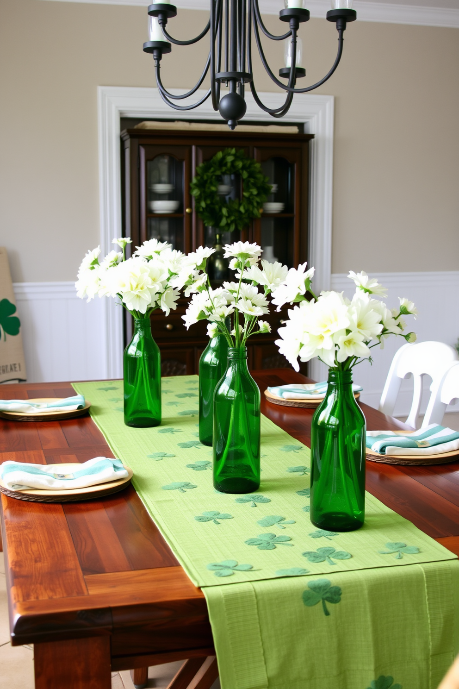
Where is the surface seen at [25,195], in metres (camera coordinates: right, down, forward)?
(-1.18, -0.86, 4.06)

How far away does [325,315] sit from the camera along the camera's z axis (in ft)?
3.59

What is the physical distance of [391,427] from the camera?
75.3 inches

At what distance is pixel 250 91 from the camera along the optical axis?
4.43 meters

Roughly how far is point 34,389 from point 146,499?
3.80ft

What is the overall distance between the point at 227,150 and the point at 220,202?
296 mm

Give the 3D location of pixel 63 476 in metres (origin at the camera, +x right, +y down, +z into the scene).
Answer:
(-0.34, 0.27, 1.43)

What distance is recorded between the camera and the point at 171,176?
4098mm

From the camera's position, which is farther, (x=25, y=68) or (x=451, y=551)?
(x=25, y=68)

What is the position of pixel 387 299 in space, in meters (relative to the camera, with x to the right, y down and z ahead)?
(1.06, -0.30, 4.72)

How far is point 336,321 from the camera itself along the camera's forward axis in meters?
1.09

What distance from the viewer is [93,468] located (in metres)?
1.45

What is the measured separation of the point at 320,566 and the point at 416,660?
192 mm

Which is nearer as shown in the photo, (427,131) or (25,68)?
(25,68)

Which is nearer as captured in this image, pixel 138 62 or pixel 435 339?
pixel 138 62

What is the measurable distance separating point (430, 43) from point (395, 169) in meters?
0.85

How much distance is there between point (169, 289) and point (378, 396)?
3451 mm

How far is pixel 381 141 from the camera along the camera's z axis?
4.66 m

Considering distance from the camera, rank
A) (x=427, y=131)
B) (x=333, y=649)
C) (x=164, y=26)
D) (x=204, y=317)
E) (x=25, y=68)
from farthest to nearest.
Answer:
(x=427, y=131)
(x=25, y=68)
(x=164, y=26)
(x=204, y=317)
(x=333, y=649)

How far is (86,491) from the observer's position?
1.36 m

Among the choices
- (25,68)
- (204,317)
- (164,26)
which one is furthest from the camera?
(25,68)

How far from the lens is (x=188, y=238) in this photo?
410 cm

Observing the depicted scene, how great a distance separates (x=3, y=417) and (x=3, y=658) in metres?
0.75
